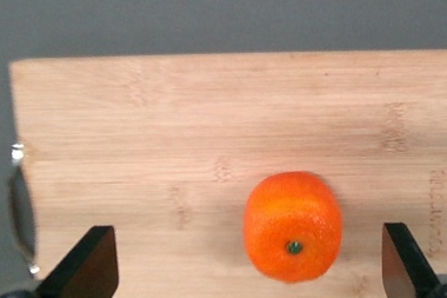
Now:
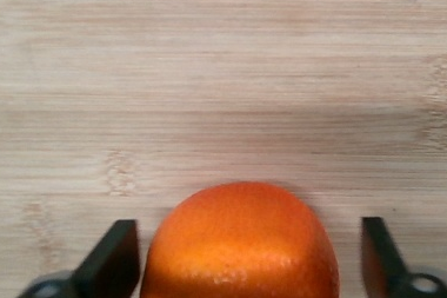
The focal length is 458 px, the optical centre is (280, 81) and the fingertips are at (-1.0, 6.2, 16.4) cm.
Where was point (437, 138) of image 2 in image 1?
[392, 146]
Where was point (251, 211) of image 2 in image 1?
[297, 184]
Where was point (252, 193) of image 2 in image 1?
[296, 176]
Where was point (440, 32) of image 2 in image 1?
[391, 91]
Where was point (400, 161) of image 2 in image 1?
[373, 159]
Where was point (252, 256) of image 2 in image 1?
[300, 203]
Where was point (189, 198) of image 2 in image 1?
[264, 180]
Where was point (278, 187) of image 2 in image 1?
[308, 174]
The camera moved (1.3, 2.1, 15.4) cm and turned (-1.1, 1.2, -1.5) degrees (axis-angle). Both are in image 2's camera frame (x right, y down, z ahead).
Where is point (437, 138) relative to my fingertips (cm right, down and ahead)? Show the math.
Same point in image 1: (392, 146)
Lens distortion: small
Without the rotation = (392, 146) rotated by (1.1, -1.2, 1.5) degrees = (380, 140)
Shift in x = 380 - 437 = -57 px
Pixels from centre = 380 - 280 = 100 px
Depth = (focal length × move right - pixels from centre × move ahead) / shift = (458 × 1.3 - 100 × 15.4) / (-57) = (595.4 - 1540) / (-57) = -944.6 / (-57) = 16.6 cm
Right of the camera = (x - centre x) × depth / focal length = (437 - 280) × 16.6 / 458 = 5.7 cm
Down from the camera = (y - centre y) × depth / focal length = (138 - 81) × 16.6 / 458 = 2.1 cm
From the fingertips = (right, down, depth) - fingertips = (5.7, 2.1, 16.6) - (-1.0, 6.2, 16.4) = (6.7, -4.1, 0.2) cm
Between the fingers? no
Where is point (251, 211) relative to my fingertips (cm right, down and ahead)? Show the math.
Same point in image 1: (297, 184)
Lens distortion: small
Without the rotation = (297, 184) rotated by (1.1, -1.2, 1.5) degrees = (285, 175)
Shift in y = 175 - 211 = -36 px
Pixels from centre = 175 - 81 = 94 px
Depth = (focal length × move down - pixels from centre × move ahead) / shift = (458 × 2.1 - 94 × 15.4) / (-36) = (961.8 - 1447.6) / (-36) = -485.8 / (-36) = 13.5 cm
Right of the camera = (x - centre x) × depth / focal length = (251 - 280) × 13.5 / 458 = -0.9 cm
Down from the camera = (y - centre y) × depth / focal length = (211 - 81) × 13.5 / 458 = 3.8 cm
From the fingertips = (right, down, depth) - fingertips = (-0.9, 3.8, 13.5) - (-1.0, 6.2, 16.4) = (0.1, -2.4, -2.9) cm
Between the fingers? no
